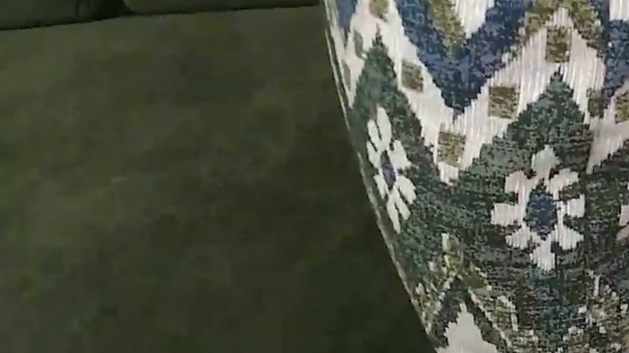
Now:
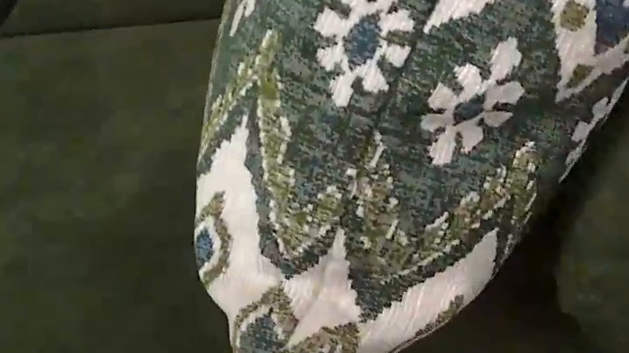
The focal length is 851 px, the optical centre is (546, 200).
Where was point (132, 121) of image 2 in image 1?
[278, 94]
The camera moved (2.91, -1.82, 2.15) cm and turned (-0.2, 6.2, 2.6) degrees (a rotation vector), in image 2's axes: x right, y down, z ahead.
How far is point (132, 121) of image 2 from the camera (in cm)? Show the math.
In image 1: (278, 94)
Lens distortion: too large to triangulate
Depth by eye ≈ 75.7 cm
